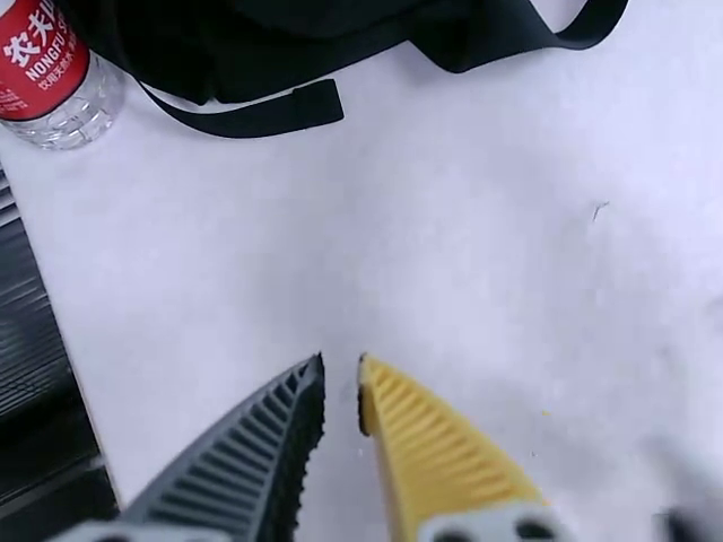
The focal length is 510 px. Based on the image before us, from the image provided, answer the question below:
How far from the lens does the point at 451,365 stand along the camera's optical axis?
23.5cm

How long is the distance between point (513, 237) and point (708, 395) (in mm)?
109

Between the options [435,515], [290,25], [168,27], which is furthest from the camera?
[168,27]

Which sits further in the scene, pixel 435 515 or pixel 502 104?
pixel 502 104

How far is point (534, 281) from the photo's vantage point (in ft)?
0.802

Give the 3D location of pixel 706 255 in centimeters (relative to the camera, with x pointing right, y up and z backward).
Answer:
(16.5, 0.8, -24.4)

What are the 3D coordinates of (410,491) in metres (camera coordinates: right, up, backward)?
(0.008, -0.037, -0.086)

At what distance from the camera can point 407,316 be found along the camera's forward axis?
24.3cm

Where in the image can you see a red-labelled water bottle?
[51, 79]

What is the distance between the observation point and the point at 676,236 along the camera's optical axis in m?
0.247

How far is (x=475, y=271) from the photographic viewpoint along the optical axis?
0.247 m

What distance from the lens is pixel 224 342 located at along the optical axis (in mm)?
244

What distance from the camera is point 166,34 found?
0.264m

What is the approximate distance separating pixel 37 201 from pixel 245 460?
244 millimetres

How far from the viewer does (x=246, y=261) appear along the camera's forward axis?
25.5cm

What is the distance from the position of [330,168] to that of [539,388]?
5.85 inches

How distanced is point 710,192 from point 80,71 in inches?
12.52

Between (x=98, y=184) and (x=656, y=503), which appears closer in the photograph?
(x=656, y=503)
